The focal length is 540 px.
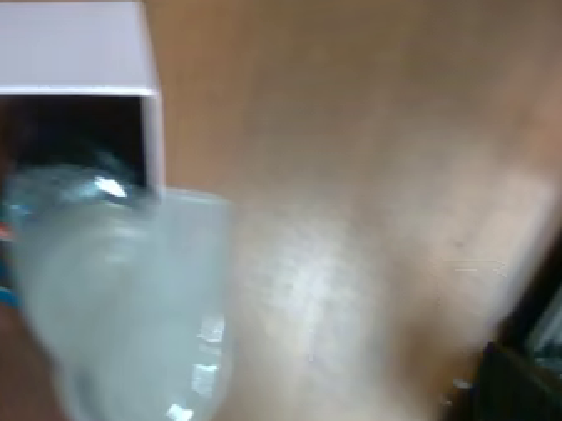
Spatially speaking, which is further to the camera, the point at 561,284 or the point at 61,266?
the point at 561,284

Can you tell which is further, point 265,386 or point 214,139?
point 265,386

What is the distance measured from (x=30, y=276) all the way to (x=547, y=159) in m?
0.296

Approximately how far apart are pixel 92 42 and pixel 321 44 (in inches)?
4.60

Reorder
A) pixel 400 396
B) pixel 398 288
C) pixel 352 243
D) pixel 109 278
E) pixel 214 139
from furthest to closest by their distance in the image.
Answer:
1. pixel 400 396
2. pixel 398 288
3. pixel 352 243
4. pixel 214 139
5. pixel 109 278

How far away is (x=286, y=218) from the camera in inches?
12.25

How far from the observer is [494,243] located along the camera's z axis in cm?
36.9

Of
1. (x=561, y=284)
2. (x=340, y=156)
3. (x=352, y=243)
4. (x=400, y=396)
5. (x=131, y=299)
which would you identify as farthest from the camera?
(x=400, y=396)

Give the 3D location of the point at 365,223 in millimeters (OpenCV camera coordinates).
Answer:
(47, 7, 330)

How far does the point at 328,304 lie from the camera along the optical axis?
0.366 m

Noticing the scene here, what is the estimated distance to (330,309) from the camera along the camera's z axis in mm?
370

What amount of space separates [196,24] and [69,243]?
0.131 metres

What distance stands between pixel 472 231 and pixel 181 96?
0.204m

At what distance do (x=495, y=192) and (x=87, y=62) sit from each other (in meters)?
0.261

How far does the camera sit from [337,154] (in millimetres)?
293

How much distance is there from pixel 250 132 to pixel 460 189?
0.134 m

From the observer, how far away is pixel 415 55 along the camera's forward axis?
271 millimetres

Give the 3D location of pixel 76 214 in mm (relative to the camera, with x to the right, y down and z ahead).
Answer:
(-57, 1, 143)

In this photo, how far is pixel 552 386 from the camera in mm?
83

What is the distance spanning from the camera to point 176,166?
0.887ft

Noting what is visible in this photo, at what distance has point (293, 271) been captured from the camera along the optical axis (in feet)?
1.112

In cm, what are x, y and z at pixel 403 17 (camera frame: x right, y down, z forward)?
(5.5, -8.8, 25.7)

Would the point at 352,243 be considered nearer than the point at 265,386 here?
Yes
